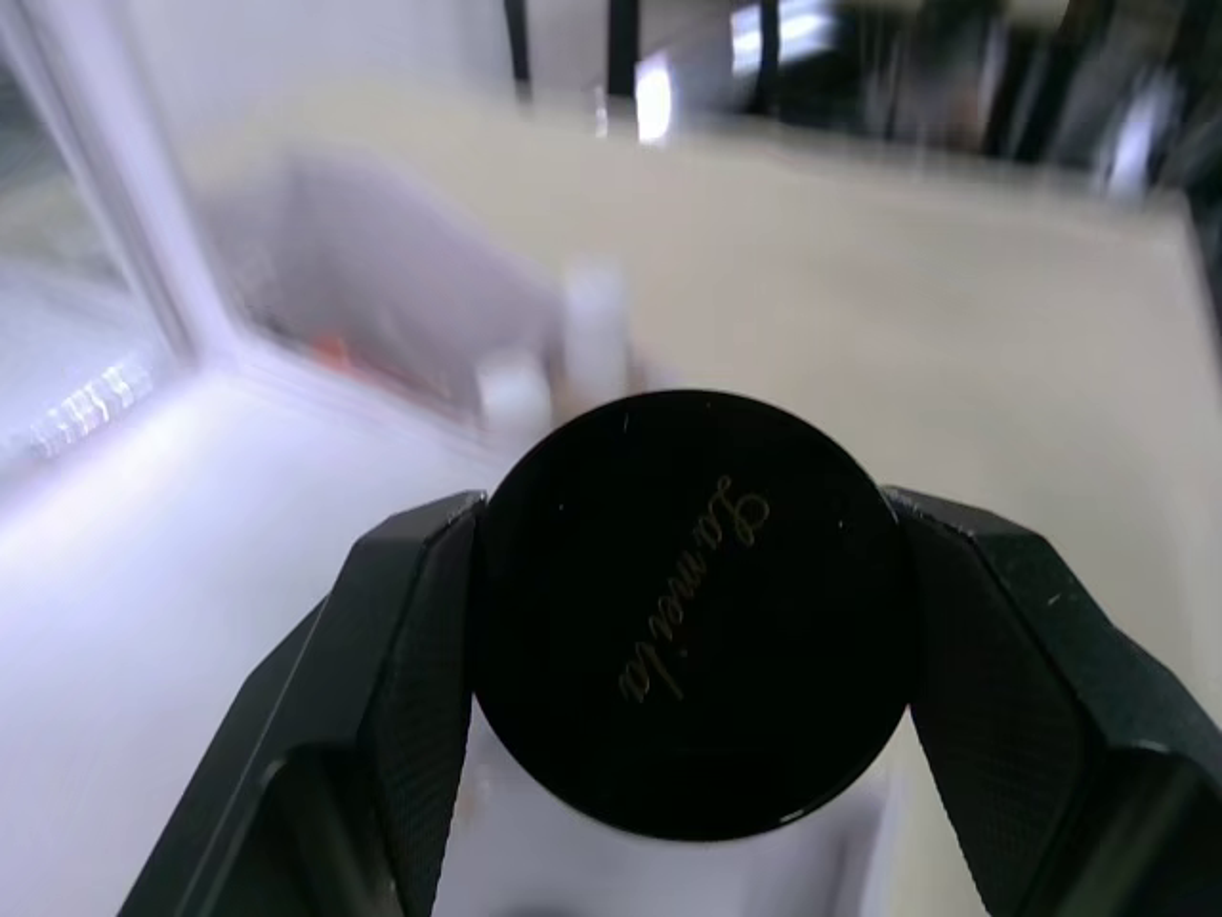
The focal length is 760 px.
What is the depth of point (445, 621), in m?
0.08
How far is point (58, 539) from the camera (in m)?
0.19
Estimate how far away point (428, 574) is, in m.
0.07
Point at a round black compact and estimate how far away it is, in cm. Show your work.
Position in the image: (694, 640)
Opposite edges: (695, 392), (695, 839)
Size in pixels = 839 − 392 = 447 px
True size ≈ 4.8 cm
Depth = focal length × true size / size in pixels = 760 × 4.8 / 447 = 8.2 cm
